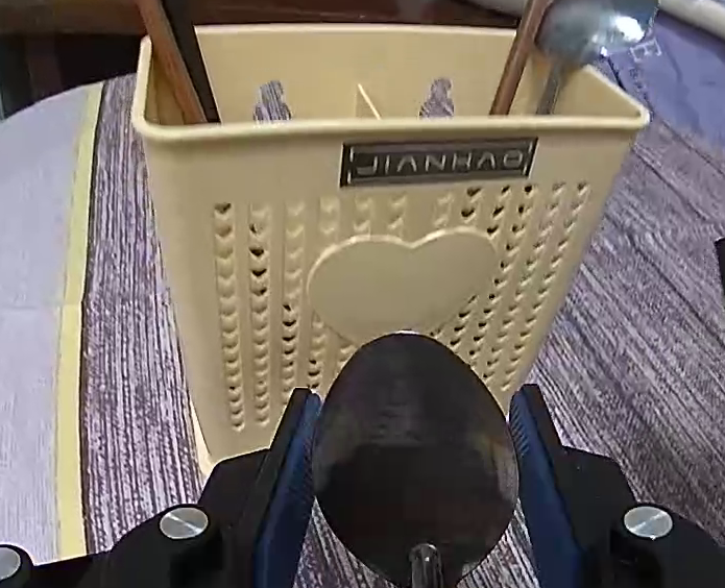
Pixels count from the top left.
Prompt: Which is nearest the camera out of the steel spoon at pixel x=416, y=464 and the surface at x=711, y=16?
Response: the steel spoon at pixel x=416, y=464

Prompt: Now find how far the metal spoon at pixel x=594, y=21 is from the steel spoon at pixel x=416, y=464.
Response: 165 mm

Prompt: Distance of the metal spoon at pixel x=594, y=21 from the lens?
Response: 192 mm

Prompt: Ranking the cream slotted utensil holder at pixel x=390, y=224 and the surface at x=692, y=339 by distance from the camera, which comes out farther?
Response: the surface at x=692, y=339

